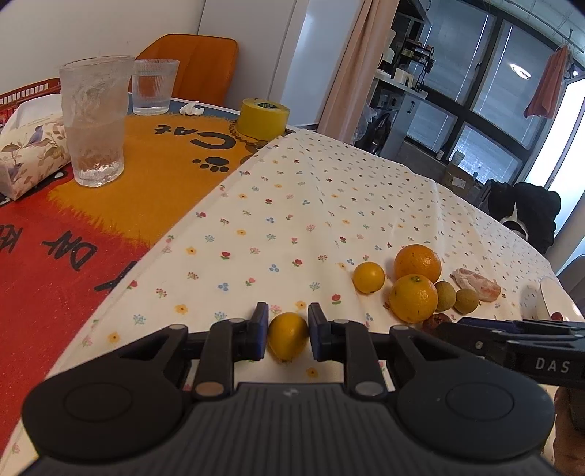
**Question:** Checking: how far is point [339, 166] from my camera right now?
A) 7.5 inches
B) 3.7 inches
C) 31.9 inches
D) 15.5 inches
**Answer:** D) 15.5 inches

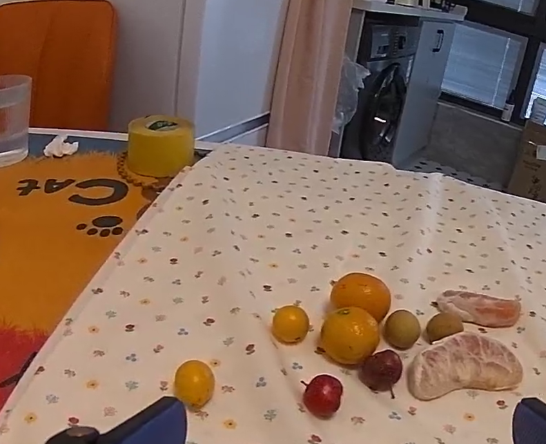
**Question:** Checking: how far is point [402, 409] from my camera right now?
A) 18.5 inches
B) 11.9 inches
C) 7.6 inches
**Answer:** B) 11.9 inches

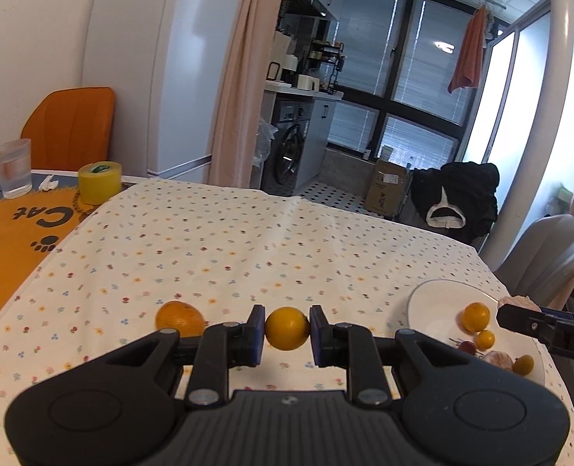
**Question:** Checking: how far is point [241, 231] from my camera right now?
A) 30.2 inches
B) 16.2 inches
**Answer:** B) 16.2 inches

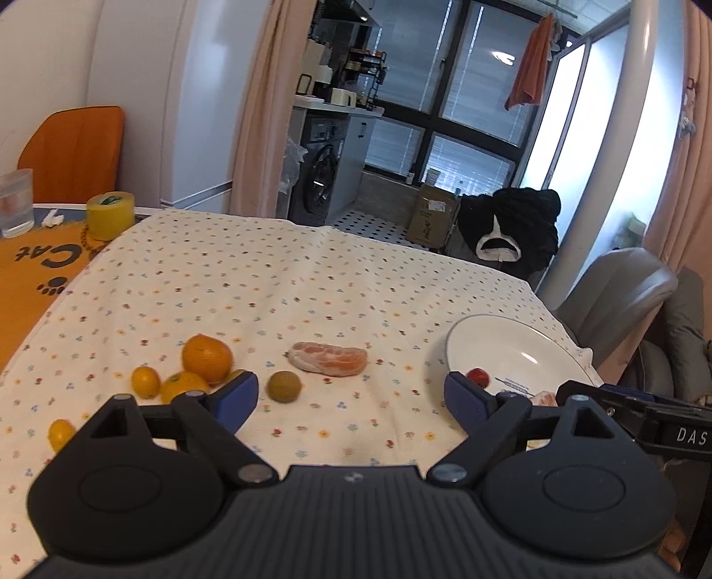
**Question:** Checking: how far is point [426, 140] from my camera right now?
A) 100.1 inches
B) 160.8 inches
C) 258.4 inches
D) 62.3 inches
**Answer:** A) 100.1 inches

